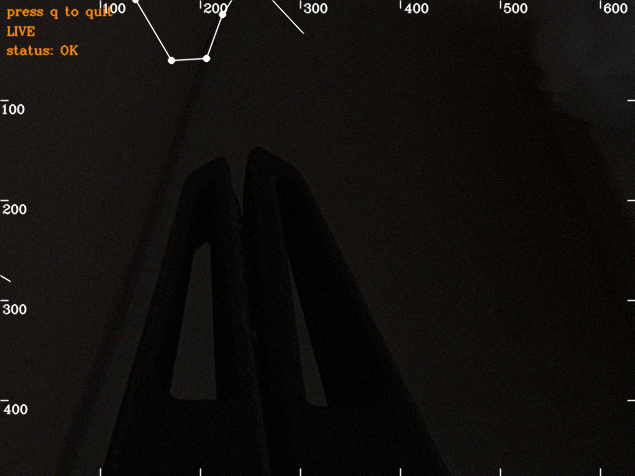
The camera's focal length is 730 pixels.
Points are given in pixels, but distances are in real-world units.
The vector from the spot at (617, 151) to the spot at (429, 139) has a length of 25 inches.
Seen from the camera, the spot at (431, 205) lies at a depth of 62 inches.
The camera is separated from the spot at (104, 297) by 41 inches.
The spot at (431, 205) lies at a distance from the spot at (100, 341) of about 31 inches.
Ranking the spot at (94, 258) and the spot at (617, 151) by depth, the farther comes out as the spot at (617, 151).
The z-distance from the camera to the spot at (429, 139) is 69 inches.
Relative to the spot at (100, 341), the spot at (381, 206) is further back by 18 inches.
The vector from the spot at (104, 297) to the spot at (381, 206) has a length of 26 inches.
